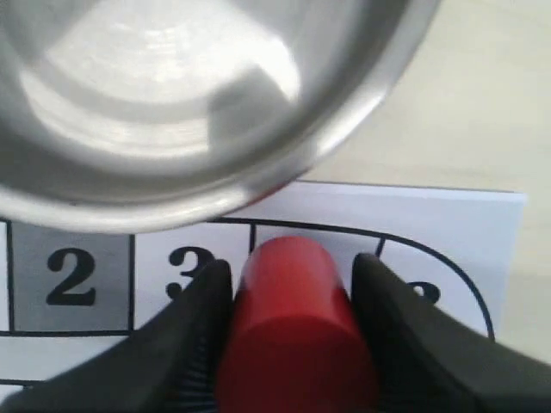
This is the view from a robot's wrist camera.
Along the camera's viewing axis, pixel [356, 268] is 11 cm out.
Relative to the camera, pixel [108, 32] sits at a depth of 15 cm.
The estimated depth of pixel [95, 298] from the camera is 17 cm.
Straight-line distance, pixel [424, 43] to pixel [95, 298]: 16 cm.
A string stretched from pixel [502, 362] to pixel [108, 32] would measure 15 cm.
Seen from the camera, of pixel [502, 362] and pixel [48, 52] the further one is pixel [48, 52].
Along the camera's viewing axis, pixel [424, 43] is 16 cm out.
